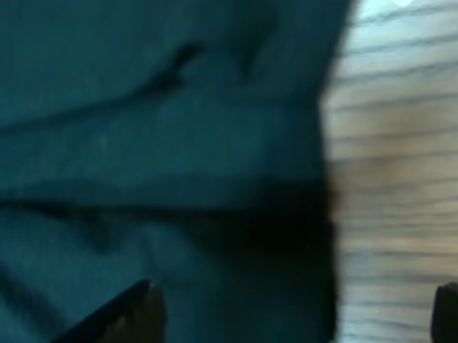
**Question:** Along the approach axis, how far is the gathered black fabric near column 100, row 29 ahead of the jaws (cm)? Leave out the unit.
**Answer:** 8.8

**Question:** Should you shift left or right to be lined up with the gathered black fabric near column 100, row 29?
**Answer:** left

